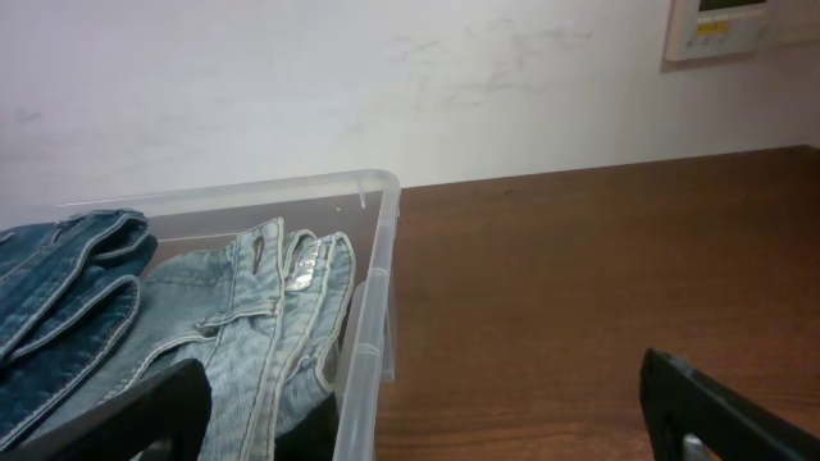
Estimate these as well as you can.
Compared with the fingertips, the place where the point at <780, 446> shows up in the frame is lower.
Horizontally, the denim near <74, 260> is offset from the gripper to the left.
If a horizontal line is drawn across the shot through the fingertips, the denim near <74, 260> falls above it.
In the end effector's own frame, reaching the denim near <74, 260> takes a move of 0.197 m left, 0.047 m down and 0.141 m forward.
